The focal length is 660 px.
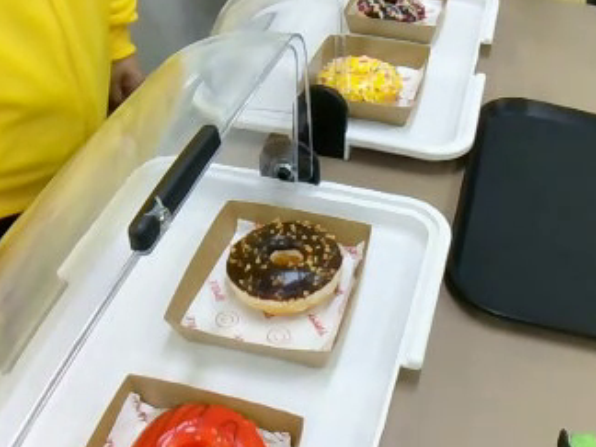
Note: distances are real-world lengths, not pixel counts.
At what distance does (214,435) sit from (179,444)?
2.3 cm

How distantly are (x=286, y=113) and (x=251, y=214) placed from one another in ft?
0.307

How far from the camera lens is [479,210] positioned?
61.7 cm

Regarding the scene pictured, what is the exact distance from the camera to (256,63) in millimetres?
475

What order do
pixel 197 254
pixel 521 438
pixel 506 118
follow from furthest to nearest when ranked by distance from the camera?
pixel 506 118 > pixel 197 254 > pixel 521 438

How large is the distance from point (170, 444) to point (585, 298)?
14.35 inches

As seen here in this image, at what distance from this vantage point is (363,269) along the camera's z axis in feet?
1.777

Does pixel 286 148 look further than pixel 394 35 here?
No

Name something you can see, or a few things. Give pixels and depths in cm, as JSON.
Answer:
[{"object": "black tray", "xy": [585, 223], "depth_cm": 60.4}]

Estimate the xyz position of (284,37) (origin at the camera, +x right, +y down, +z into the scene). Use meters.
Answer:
(-0.011, -0.140, 0.488)

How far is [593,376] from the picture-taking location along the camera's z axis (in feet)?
1.562

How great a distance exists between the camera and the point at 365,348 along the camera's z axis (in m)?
0.497

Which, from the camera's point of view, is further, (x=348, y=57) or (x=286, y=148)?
(x=348, y=57)

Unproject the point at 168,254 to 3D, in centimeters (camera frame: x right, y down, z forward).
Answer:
(-11.4, 2.6, 57.6)

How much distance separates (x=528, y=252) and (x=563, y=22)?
1.800ft

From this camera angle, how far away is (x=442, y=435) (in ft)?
1.459

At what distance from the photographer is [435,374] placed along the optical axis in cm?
48.3

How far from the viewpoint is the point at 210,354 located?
1.631 feet
